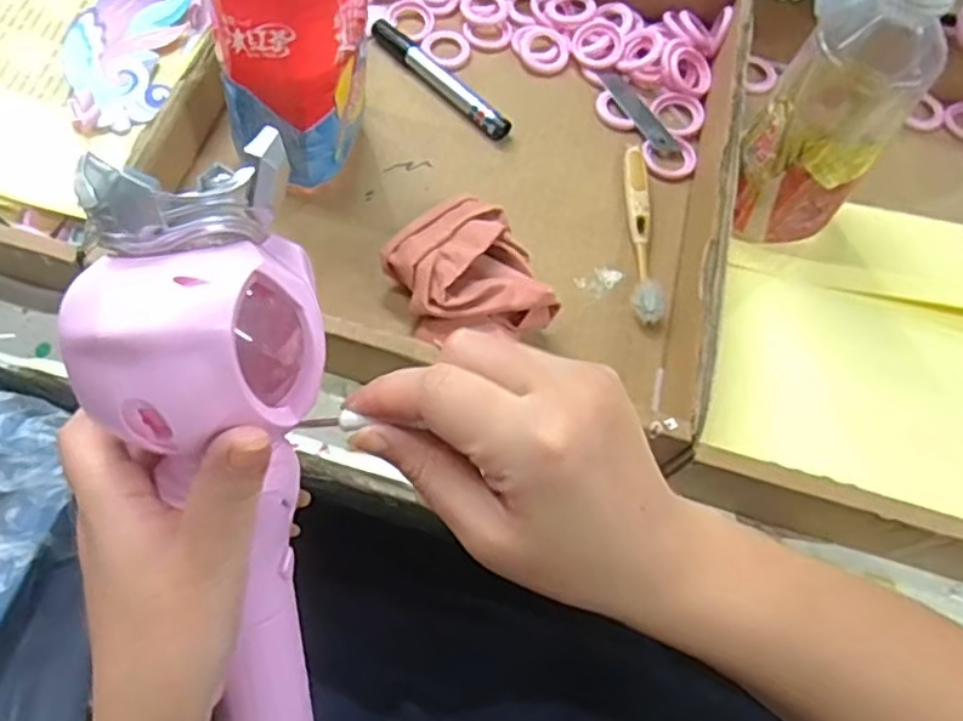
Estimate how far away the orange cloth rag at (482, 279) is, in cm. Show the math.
Edges: (439, 204), (522, 336)
Actual size across the view ≈ 9.5 cm
Apparent size = √((522 - 439)² + (336 - 204)²) = 156 px
Focal length ≈ 750 px
Depth = focal length × actual size / apparent size = 750 × 9.5 / 156 = 45.7 cm
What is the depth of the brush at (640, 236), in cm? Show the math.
Edges: (627, 146), (652, 326)
Actual size across the view ≈ 11.9 cm
Apparent size = √((652 - 627)² + (326 - 146)²) = 182 px
Depth = focal length × actual size / apparent size = 750 × 11.9 / 182 = 49.0 cm
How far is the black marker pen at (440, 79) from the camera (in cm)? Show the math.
Edges: (372, 22), (507, 136)
Actual size across the view ≈ 13.0 cm
Apparent size = √((507 - 372)² + (136 - 22)²) = 177 px
Depth = focal length × actual size / apparent size = 750 × 13.0 / 177 = 55.1 cm
